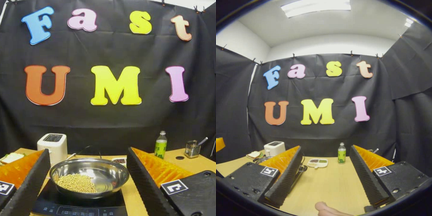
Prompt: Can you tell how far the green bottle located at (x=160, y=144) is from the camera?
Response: 76.2cm

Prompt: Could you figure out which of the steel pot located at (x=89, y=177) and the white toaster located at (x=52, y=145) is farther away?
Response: the white toaster

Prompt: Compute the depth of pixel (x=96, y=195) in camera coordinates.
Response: 34.5cm

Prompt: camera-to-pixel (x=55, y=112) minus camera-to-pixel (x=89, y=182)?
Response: 47.8cm

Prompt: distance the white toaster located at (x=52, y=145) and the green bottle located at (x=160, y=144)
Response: 54.2cm

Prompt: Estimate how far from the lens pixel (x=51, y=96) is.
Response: 94.8cm

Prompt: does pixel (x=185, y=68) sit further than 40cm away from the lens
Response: yes

